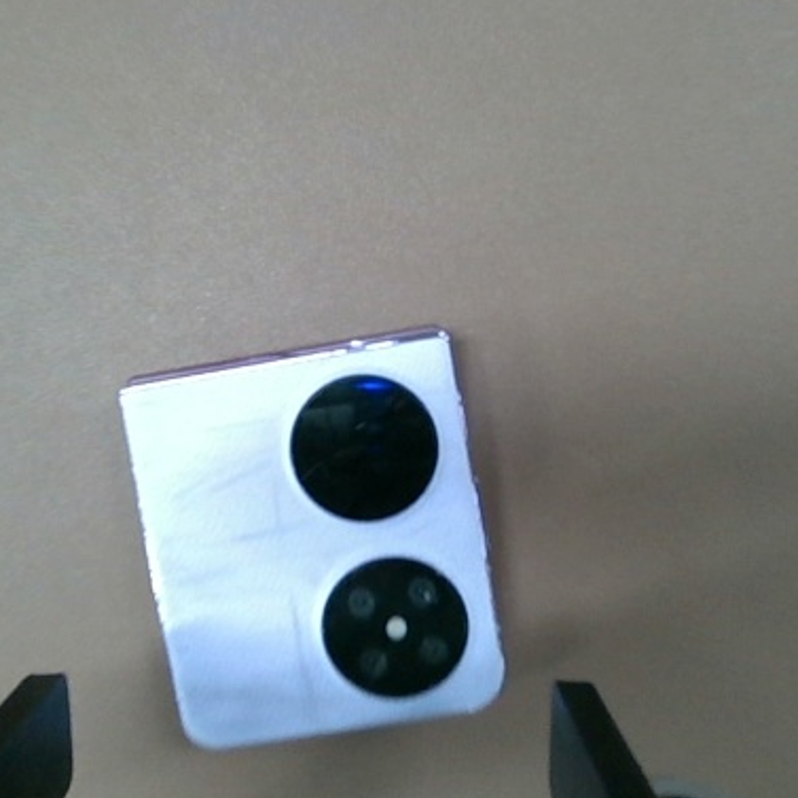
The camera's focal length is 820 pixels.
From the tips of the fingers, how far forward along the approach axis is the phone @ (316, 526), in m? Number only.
0.02
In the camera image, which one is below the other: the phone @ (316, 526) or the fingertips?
the fingertips
